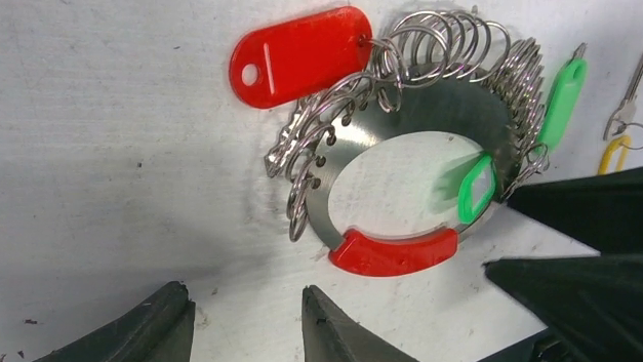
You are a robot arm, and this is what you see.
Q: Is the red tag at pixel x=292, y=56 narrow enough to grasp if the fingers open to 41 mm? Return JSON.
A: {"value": true}
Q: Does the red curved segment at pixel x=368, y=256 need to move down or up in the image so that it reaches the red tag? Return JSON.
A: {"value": "up"}
